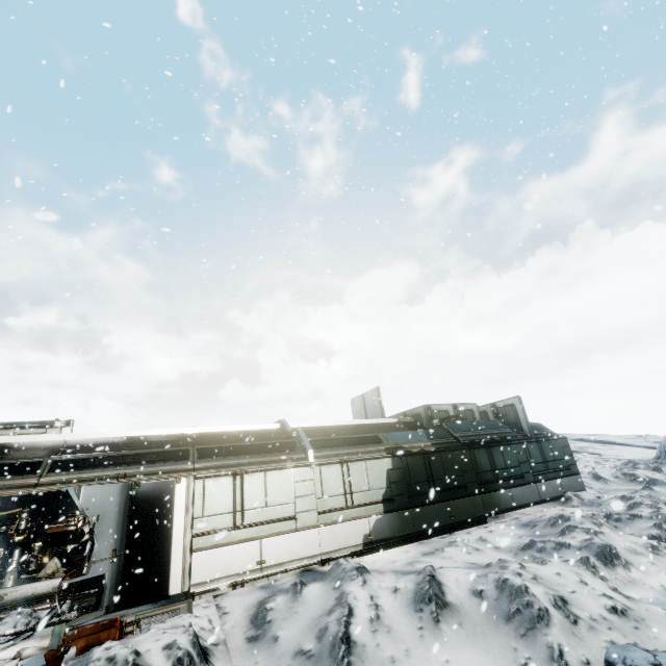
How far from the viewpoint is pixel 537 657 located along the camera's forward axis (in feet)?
18.3

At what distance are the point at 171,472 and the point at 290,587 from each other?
14.8 feet

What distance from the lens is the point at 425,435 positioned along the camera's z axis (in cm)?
1458

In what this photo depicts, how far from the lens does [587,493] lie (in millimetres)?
15984

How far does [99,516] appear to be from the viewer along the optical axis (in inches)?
309

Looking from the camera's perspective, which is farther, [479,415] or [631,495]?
[479,415]

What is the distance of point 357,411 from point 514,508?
413 inches

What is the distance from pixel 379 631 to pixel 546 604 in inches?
131

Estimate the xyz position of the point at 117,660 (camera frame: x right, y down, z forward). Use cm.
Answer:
(-337, 511, 520)

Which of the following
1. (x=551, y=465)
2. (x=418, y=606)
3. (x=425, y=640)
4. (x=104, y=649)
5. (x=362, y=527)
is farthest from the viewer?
(x=551, y=465)

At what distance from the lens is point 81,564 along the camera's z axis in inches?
287

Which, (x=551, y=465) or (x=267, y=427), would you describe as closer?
(x=267, y=427)

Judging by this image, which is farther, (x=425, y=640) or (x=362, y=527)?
(x=362, y=527)

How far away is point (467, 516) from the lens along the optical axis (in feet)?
42.0

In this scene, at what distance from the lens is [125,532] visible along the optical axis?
827 cm

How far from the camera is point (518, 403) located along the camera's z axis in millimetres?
17438

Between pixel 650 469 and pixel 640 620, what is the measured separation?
2087 cm

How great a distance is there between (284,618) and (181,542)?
3559mm

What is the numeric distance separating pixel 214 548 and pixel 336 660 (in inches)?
184

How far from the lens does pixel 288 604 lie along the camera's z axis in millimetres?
7246

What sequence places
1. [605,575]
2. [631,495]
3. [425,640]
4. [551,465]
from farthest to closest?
[551,465], [631,495], [605,575], [425,640]

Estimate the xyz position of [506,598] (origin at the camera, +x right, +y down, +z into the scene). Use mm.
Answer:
(3520, 5402, 6766)

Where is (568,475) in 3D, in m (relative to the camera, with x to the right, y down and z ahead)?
(11.52, 6.94, 16.28)
